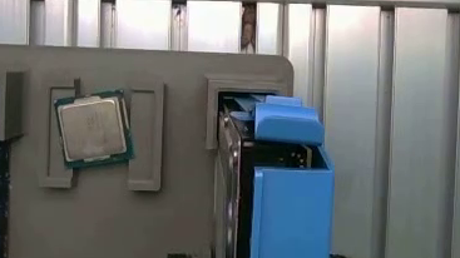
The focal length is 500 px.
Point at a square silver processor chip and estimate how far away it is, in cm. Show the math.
Location: (90, 120)
Edge pixels: (88, 96), (98, 158)
Size in pixels = √((98 - 88)² + (158 - 96)²) = 63 px
Physical size ≈ 3.3 cm
Depth = focal length × physical size / size in pixels = 500 × 3.3 / 63 = 26.2 cm
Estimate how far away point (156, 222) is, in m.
0.278
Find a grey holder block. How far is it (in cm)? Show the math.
Location: (147, 117)
Edge pixels: (144, 191), (148, 82)
Size in pixels = √((148 - 144)² + (191 - 82)²) = 109 px
Physical size ≈ 5.8 cm
Depth = focal length × physical size / size in pixels = 500 × 5.8 / 109 = 26.6 cm
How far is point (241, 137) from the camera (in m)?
0.138
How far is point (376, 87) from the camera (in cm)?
28.8
